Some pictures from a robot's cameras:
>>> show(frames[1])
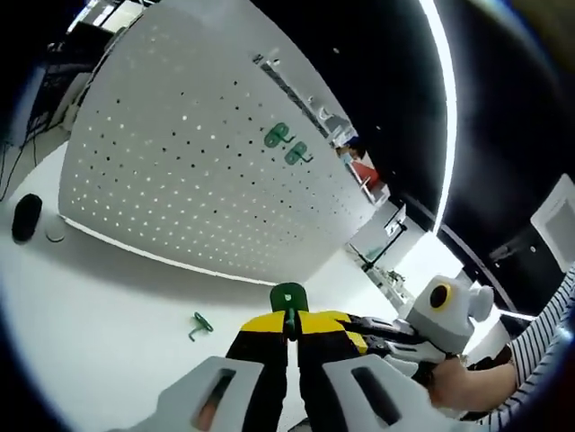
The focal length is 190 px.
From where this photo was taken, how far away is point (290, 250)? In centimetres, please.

48

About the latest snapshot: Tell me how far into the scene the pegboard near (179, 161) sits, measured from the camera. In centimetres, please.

23

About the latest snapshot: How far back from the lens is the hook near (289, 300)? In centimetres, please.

11

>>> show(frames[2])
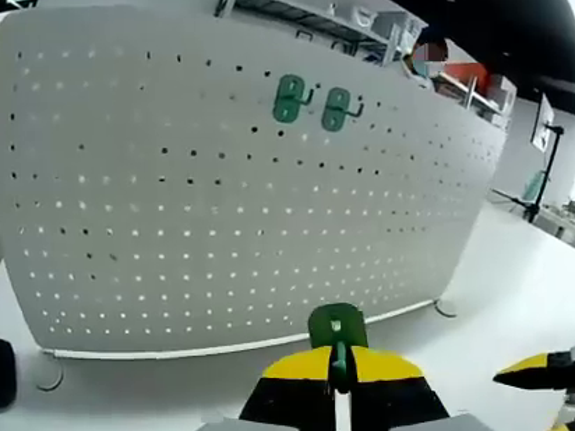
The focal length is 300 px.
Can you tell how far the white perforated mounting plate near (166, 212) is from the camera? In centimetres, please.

26

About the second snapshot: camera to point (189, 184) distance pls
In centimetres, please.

25

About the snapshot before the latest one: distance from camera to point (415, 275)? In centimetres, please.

407

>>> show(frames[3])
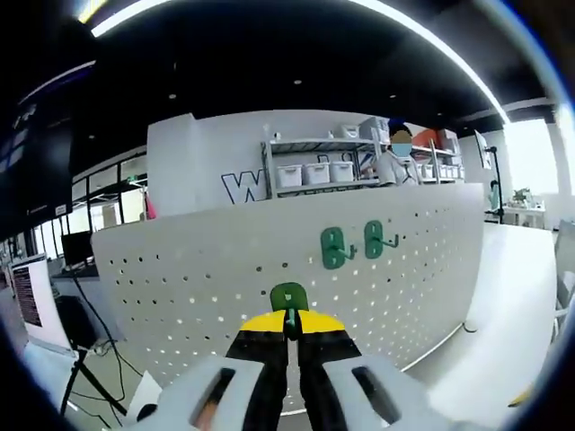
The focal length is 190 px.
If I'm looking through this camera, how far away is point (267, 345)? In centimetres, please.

7

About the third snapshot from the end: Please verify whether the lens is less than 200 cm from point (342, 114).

nope

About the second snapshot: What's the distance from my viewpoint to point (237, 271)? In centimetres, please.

32

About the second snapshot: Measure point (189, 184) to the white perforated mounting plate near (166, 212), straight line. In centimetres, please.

3

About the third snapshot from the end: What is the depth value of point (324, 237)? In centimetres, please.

51

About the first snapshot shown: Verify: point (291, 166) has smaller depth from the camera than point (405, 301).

yep

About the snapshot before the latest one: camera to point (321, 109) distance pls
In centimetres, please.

27

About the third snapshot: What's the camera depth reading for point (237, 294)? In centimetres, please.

18

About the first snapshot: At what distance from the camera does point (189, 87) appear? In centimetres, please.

17

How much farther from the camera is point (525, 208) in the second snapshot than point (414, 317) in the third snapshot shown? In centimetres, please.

143

